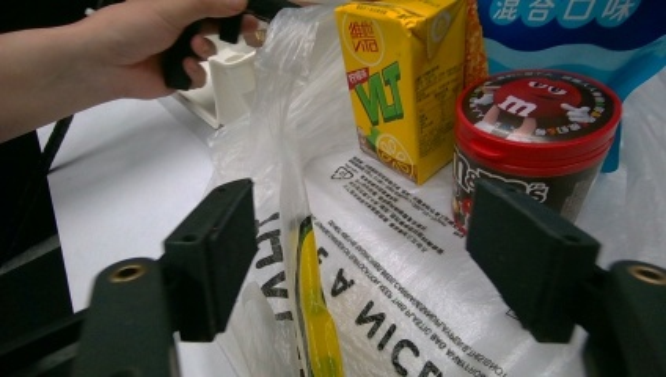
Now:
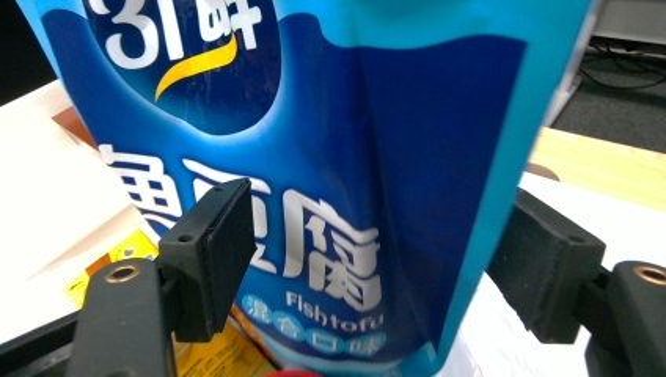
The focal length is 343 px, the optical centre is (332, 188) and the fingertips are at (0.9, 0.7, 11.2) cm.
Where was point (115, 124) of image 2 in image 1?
out of view
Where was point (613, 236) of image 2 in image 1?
out of view
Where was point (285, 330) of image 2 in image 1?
[533, 16]
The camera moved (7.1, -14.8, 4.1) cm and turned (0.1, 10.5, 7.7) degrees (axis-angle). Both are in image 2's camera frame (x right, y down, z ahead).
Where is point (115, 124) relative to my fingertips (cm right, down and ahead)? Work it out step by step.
Same point in image 1: out of view, so can't triangulate
Estimated depth ≈ 11.8 cm
Right of the camera = (x - centre x) * depth / focal length = (115 - 332) * 11.8 / 343 = -7.5 cm
Down from the camera = (y - centre y) * depth / focal length = (124 - 188) * 11.8 / 343 = -2.2 cm
Offset = (right, down, depth) - fingertips = (-7.5, -2.2, 11.8) - (0.9, 0.7, 11.2) = (-8.4, -2.9, 0.6) cm
Between the fingers? no
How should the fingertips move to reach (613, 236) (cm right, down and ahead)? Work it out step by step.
Same point in image 1: out of view, so can't triangulate
Estimated depth ≈ 23.8 cm
Right of the camera ≈ 19.8 cm
Down from the camera ≈ 3.4 cm
Offset = (right, down, depth) - fingertips = (19.8, 3.4, 23.8) - (0.9, 0.7, 11.2) = (18.9, 2.7, 12.6) cm
Between the fingers? no
